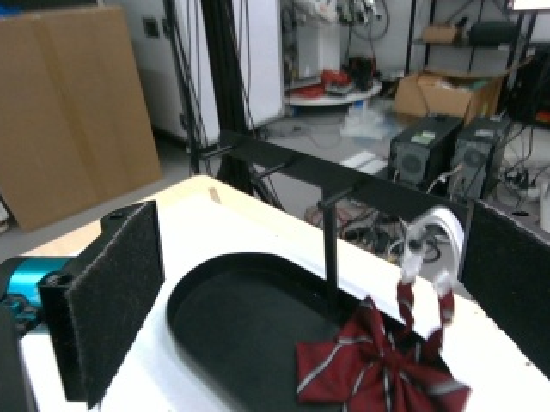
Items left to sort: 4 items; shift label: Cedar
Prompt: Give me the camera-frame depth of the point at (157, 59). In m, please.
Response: I'd say 2.17 m.

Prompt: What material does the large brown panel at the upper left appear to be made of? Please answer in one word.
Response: Cardboard

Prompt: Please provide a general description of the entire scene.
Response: The photo shows a cluttered indoor workspace, with a white-topped table in the foreground holding a black tray with rounded ends and a dark red fabric item. Two dark gripper pads appear at the left and right sides of the view. Behind the table are a black metal frame, cardboard, black electronic units and tangled cables on a grey floor.

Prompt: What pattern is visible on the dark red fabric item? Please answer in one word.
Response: Striped

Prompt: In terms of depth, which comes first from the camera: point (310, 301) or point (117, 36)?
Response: That's point (310, 301).

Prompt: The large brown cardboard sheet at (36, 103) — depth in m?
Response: Maybe 1.60 m.

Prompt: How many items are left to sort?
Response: There are 4 items left to sort.

